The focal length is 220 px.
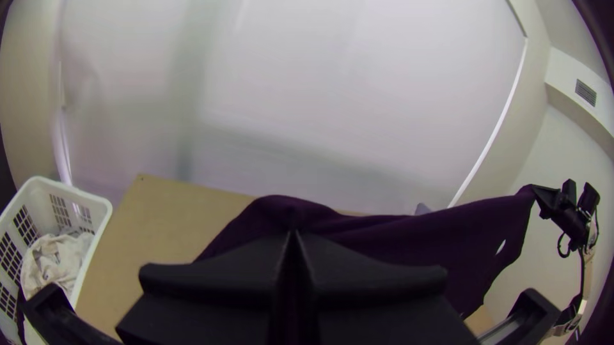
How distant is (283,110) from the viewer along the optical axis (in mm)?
611

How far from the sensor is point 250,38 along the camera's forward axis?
47.1 centimetres

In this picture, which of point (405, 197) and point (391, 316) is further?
point (405, 197)

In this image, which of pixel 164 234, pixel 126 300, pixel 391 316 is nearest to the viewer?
pixel 391 316

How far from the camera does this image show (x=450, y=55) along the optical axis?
54.4 centimetres

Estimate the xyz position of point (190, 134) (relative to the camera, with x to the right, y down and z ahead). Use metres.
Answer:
(-0.299, -0.125, 0.595)

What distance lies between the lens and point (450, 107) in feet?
2.21

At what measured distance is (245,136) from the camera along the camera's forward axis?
0.64m

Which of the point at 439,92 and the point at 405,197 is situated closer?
the point at 439,92

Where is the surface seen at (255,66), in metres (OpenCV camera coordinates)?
(-0.094, -0.289, 0.521)

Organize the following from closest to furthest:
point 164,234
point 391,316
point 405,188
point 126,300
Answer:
point 391,316
point 126,300
point 164,234
point 405,188

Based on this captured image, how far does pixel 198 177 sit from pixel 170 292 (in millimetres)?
704

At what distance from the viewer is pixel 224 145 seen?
0.64 meters

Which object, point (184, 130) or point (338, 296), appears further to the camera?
point (184, 130)

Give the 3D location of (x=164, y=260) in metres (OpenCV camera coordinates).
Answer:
(-0.261, 0.174, 0.377)

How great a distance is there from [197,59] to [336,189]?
62.9 cm

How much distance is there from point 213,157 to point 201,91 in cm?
21.0

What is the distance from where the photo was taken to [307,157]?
2.335 ft

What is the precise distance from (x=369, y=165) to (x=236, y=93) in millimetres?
516

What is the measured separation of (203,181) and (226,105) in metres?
0.27

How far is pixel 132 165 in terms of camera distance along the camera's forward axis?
596mm

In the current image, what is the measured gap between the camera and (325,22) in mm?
473

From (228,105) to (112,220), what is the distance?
0.43m
